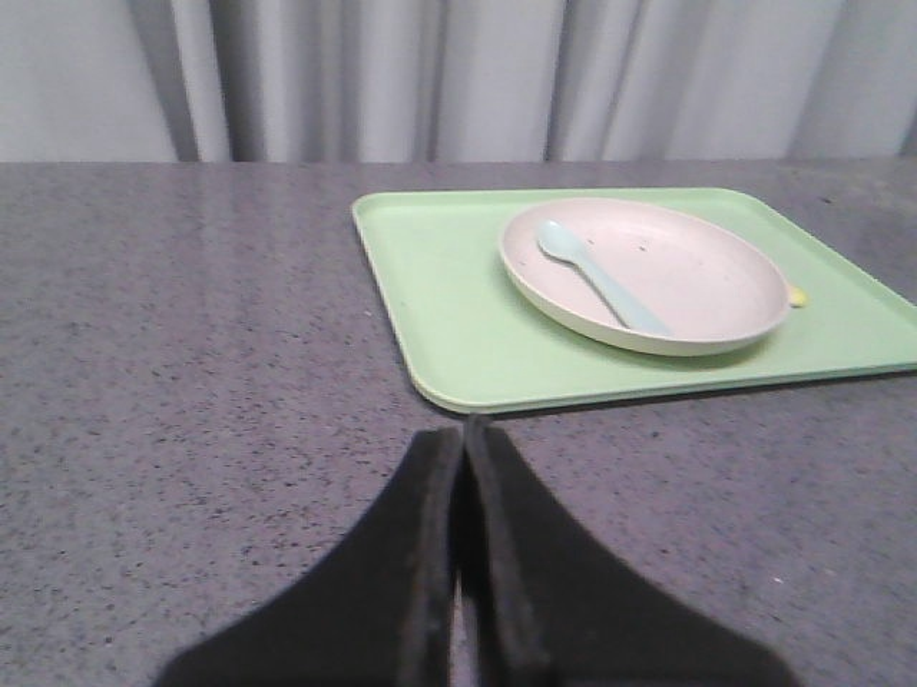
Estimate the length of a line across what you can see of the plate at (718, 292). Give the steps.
Physical size ≈ 19.2 cm
Edges: (500, 239), (784, 316)
Size in the image = √((784 - 500)² + (316 - 239)²) = 294 px
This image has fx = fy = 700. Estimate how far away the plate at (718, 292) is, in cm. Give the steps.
Distance = focal length · physical size / size in the image = 700 · 19.2 / 294 = 45.7 cm
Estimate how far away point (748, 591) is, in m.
0.30
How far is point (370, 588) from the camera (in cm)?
7.1
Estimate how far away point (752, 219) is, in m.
0.64
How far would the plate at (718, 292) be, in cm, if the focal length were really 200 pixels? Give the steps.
Distance = focal length · physical size / size in the image = 200 · 19.2 / 294 = 13.1 cm
